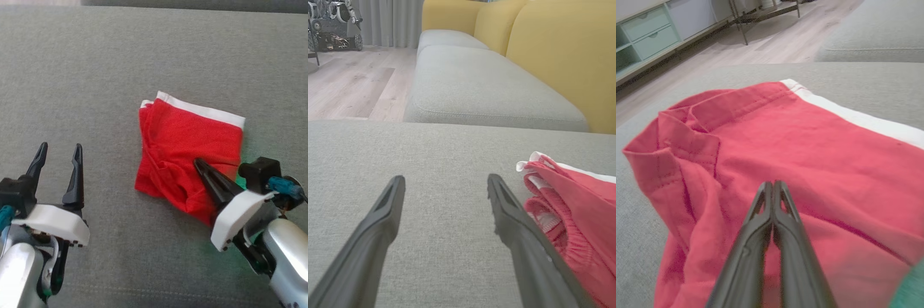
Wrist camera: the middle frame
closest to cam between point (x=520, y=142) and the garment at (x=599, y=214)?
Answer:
garment at (x=599, y=214)
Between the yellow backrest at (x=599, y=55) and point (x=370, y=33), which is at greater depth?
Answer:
point (x=370, y=33)
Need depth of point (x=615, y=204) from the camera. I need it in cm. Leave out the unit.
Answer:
21
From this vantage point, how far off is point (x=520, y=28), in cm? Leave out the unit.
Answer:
130
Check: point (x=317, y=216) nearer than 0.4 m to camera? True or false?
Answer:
true
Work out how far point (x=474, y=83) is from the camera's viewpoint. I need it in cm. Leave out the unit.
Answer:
70
